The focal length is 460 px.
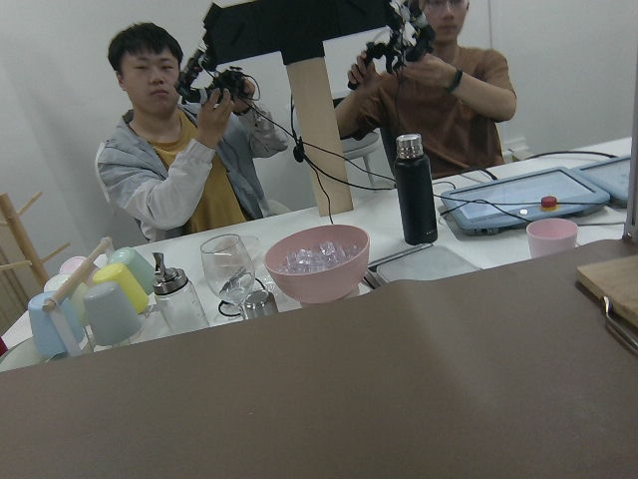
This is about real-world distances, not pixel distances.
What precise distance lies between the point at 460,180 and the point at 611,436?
0.944 metres

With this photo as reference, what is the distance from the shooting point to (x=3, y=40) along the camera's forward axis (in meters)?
2.114

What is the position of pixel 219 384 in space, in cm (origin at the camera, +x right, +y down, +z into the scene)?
(-11.6, 16.6, 54.0)

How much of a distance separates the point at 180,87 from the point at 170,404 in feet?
2.874

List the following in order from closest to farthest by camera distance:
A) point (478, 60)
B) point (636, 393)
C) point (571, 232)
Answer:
1. point (636, 393)
2. point (571, 232)
3. point (478, 60)

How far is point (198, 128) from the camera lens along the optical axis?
1.190 meters

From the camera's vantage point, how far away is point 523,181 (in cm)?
107.0

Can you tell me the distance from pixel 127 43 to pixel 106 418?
3.339ft

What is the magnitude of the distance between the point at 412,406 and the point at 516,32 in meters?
2.409

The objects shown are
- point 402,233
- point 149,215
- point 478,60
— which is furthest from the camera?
point 478,60

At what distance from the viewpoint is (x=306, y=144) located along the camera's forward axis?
114.5cm

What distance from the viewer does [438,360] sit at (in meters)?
0.498

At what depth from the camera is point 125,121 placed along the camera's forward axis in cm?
138.0

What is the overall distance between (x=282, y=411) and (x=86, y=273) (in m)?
0.496

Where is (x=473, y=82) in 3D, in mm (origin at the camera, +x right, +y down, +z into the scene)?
(443, -461, 1337)

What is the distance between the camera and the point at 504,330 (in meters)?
0.517

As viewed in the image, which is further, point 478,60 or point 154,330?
point 478,60

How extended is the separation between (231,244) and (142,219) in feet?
2.317

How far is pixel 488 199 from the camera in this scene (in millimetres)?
1021

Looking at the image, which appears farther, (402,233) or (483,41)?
(483,41)

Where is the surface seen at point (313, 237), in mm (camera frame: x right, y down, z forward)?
(-12, -10, 912)

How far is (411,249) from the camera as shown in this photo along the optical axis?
900 millimetres

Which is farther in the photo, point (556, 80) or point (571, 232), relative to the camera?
point (556, 80)
